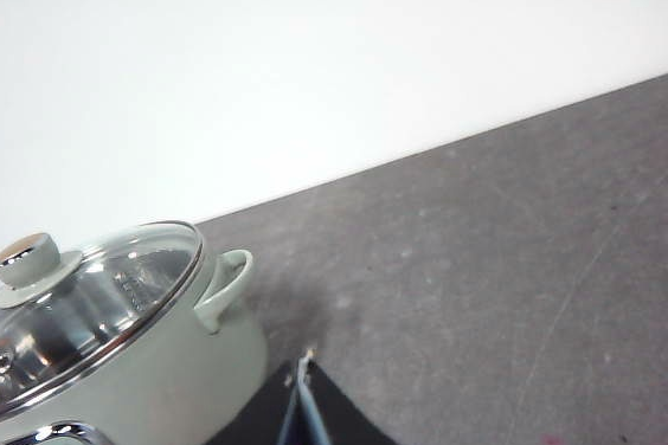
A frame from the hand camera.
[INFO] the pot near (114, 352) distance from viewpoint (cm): 32
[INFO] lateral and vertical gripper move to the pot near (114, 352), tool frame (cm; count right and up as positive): [-11, -9]
